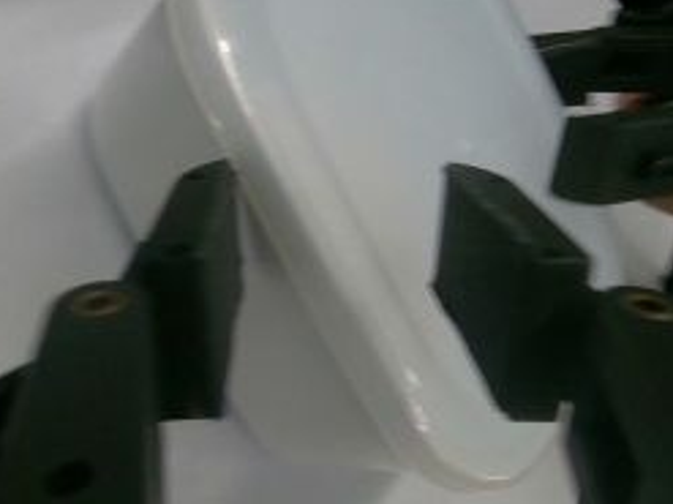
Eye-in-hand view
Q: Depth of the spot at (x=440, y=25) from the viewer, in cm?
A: Around 15.1 centimetres.
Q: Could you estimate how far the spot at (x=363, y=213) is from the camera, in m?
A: Roughly 0.117 metres from the viewpoint.
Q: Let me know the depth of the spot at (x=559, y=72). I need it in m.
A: The depth is 0.196 metres.
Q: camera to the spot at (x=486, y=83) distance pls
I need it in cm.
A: Roughly 15.9 centimetres.
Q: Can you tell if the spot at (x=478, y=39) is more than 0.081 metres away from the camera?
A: Yep.
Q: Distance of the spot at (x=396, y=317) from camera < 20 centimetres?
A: Yep.
